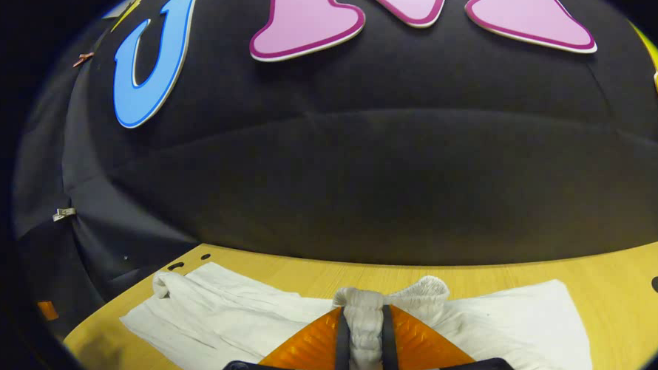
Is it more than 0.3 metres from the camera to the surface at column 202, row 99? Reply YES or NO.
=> YES
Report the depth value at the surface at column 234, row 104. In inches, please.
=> 14.3 inches
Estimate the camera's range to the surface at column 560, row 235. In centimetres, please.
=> 25.7 centimetres
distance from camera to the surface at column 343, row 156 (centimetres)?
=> 33.4 centimetres
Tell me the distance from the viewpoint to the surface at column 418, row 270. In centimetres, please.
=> 41.3 centimetres
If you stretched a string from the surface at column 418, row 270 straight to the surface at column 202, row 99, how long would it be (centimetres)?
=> 57.1 centimetres
